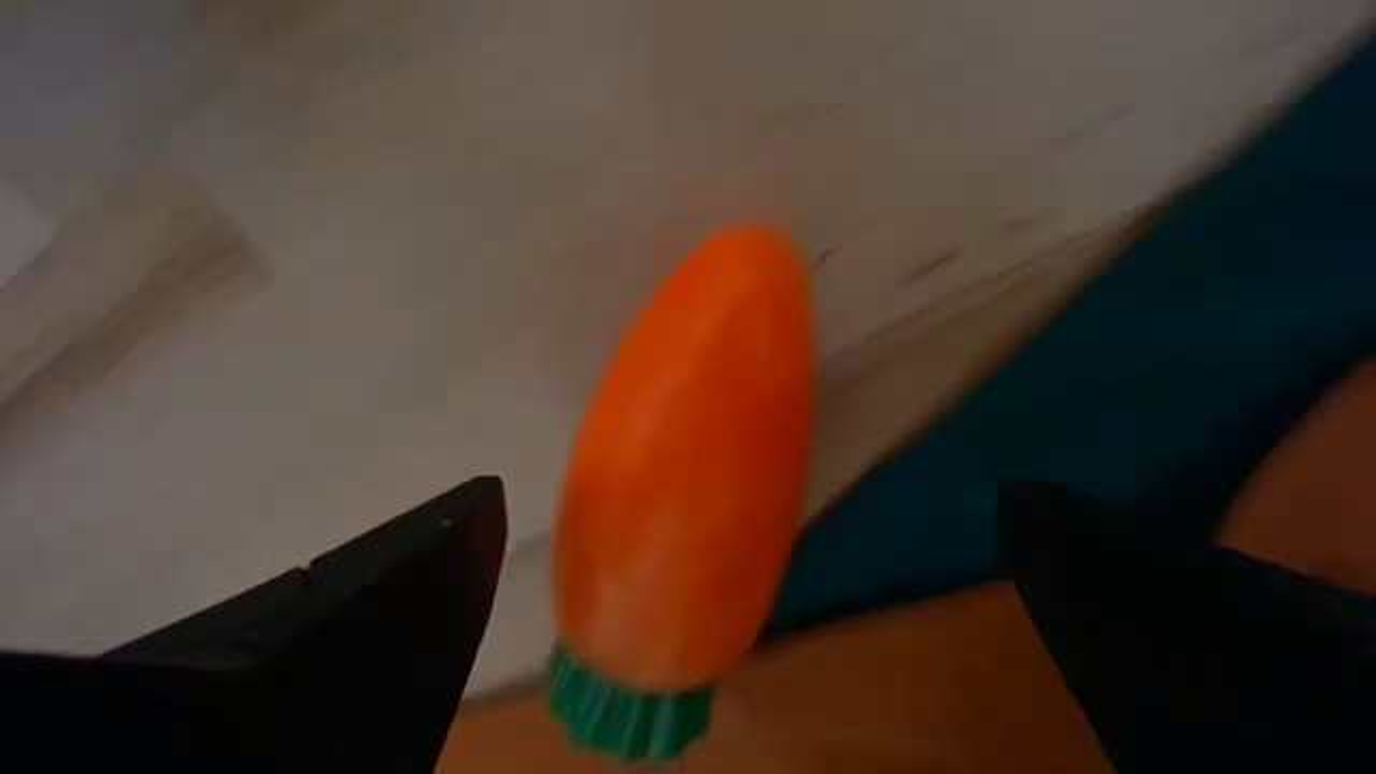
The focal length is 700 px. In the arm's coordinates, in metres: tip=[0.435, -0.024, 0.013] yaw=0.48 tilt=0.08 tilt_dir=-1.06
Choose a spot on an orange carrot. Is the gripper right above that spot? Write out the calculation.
Orange carrot: at (682, 463)
Spot straight below the gripper: (757, 514)
Error right in the picture ≈ -0.011 m
Error up in the picture ≈ 0.015 m
Picture right, in the arm's axes = (cos(yaw), sin(yaw)) = (cos(0.48), sin(0.48)) = (0.887, 0.462)
Picture up, in the arm's axes = (-sin(yaw), cos(yaw)) = (-0.462, 0.887)
Move = error right * picture right + error up * picture up = -0.011 * (0.887, 0.462) + 0.015 * (-0.462, 0.887) = (-0.017, 0.008) m
Target = tip + move = (0.435, -0.024) + (-0.017, 0.008) = (0.418, -0.016) m
Distance to move = sqrt((-0.017)^2 + 0.008^2) = 0.019 m
Lined up (within 0.02 m)? 0.019 < 0.02, so yes
